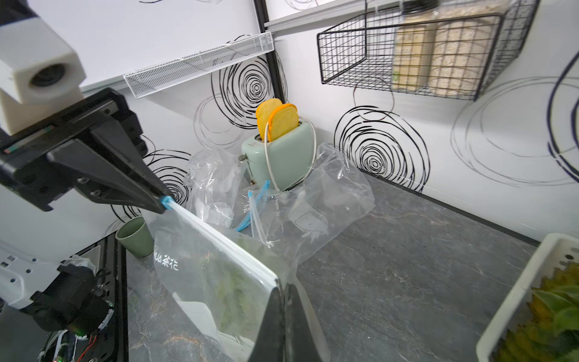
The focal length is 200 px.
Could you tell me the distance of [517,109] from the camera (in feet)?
1.147

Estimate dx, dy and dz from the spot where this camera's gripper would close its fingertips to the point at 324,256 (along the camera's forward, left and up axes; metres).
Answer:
(0.362, -0.093, -0.111)

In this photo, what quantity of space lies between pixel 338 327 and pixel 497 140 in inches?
17.52

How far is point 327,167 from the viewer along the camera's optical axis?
1.686 feet

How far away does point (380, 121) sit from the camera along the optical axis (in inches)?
22.38

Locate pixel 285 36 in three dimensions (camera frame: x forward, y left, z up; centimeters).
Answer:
(68.8, -0.6, 45.7)

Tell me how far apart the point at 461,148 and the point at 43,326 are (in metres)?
0.876

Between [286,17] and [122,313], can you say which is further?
[286,17]

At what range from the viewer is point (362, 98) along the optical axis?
57.9 cm

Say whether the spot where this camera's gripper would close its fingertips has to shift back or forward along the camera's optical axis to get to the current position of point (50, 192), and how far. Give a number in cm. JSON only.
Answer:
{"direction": "forward", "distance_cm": 7.4}

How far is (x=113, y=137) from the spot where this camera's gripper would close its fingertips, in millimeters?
176

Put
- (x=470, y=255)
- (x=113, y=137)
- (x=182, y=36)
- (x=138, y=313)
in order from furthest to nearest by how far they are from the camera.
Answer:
1. (x=182, y=36)
2. (x=138, y=313)
3. (x=470, y=255)
4. (x=113, y=137)

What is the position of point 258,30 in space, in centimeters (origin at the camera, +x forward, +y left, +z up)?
(73.5, 9.1, 50.6)

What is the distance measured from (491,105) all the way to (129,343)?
819mm

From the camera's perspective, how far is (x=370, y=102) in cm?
56.5

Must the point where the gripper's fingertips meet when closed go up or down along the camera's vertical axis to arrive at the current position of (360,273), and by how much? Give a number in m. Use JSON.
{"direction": "down", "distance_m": 0.126}

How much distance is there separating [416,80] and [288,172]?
0.391m

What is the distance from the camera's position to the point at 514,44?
28.4cm

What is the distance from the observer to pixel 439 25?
242 millimetres

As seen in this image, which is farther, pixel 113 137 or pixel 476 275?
pixel 476 275

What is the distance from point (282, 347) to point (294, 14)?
0.740m

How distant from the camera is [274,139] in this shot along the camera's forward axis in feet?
1.910

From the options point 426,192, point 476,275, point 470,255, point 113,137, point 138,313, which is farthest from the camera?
point 426,192

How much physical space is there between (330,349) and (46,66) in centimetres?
43.6

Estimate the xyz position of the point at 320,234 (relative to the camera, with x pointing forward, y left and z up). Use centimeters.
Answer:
(50.2, -9.1, -12.7)

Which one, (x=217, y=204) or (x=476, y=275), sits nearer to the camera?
(x=476, y=275)

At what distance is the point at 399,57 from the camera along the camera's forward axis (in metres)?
0.291
